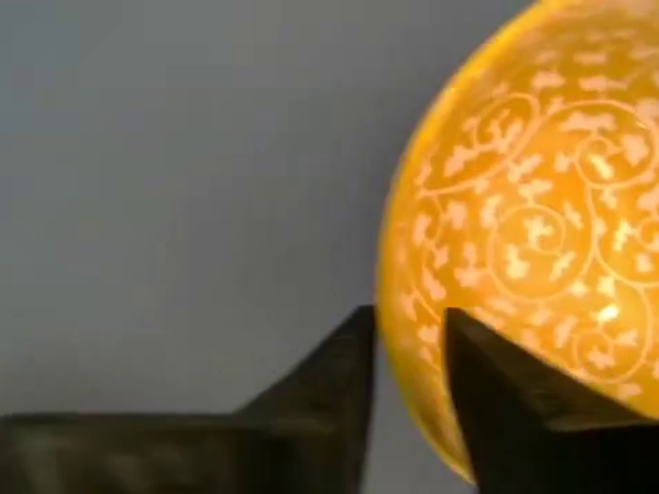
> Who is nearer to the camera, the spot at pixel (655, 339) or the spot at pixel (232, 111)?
The closer one is the spot at pixel (655, 339).
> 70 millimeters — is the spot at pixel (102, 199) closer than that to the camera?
No.
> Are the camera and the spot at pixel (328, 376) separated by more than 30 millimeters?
Yes.
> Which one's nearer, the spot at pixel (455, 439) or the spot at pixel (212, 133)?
It looks like the spot at pixel (455, 439) is nearer.
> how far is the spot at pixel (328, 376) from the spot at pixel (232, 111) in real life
Close to 101 millimeters.
